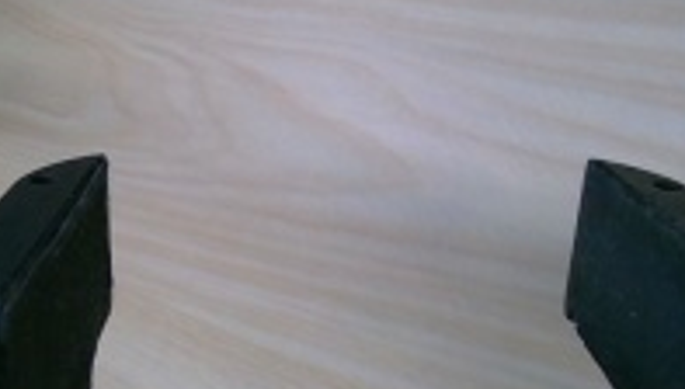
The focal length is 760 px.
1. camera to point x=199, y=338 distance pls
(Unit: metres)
0.198 metres
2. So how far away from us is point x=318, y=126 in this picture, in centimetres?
20.4 centimetres
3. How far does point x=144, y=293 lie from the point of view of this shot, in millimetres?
211 millimetres
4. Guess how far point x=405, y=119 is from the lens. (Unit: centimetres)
19.4 centimetres
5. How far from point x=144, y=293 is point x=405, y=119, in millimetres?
87 millimetres
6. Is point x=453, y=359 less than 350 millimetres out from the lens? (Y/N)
Y
